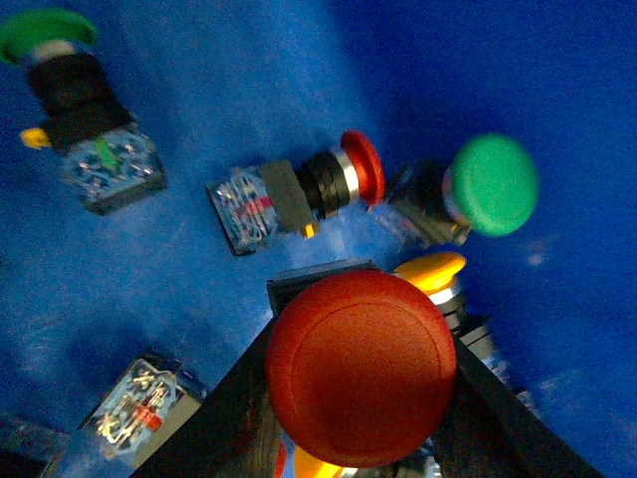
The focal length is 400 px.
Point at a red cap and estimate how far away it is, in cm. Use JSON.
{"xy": [361, 356], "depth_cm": 7.8}
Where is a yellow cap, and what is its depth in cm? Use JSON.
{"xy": [432, 273], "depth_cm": 18.5}
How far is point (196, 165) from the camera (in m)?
0.19
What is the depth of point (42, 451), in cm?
15.3
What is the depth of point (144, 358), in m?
0.16
